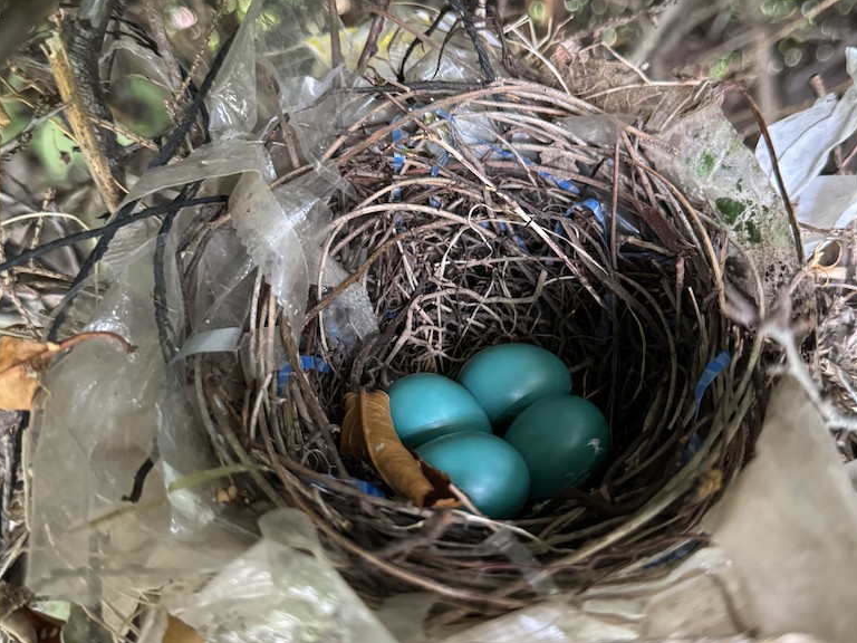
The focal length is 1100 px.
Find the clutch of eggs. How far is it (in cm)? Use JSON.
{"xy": [512, 410], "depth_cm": 28.6}
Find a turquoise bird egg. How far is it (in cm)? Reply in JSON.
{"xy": [512, 380], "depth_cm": 28.4}
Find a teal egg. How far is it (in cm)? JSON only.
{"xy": [483, 470], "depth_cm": 25.4}
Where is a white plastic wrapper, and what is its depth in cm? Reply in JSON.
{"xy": [831, 126], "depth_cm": 27.7}
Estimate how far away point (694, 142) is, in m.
0.268
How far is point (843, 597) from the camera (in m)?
0.177
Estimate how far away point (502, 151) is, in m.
0.284
